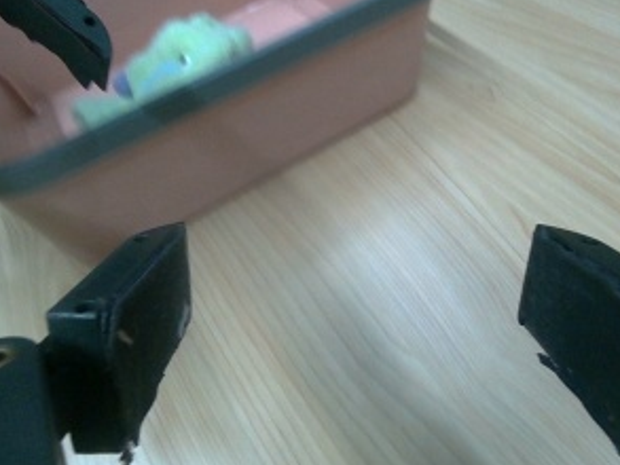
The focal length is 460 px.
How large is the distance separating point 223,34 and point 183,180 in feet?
0.344

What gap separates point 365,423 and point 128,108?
6.58 inches

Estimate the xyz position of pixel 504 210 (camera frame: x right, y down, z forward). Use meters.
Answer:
(0.105, -0.012, 0.247)

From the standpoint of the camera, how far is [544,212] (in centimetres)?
24.4

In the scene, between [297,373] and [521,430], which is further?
[297,373]

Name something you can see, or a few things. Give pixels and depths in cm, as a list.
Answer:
- pink bin [286,96]: 23.7 cm
- pale green cloth [180,51]: 28.4 cm

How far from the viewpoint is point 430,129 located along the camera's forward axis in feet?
0.942

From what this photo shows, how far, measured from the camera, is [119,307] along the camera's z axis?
67 millimetres

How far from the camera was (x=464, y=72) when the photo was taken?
1.029 ft

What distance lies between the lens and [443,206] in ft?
0.833

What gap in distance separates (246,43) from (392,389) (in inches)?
8.53

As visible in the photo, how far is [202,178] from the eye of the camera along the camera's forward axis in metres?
0.246

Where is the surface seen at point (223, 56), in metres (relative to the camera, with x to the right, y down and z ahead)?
(-0.052, -0.106, 0.276)

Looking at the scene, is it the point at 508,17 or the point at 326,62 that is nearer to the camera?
the point at 326,62

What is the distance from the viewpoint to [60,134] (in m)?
0.325

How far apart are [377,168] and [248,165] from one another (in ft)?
0.251

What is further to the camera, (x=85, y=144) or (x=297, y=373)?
(x=297, y=373)

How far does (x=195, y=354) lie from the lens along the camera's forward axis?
0.730 feet
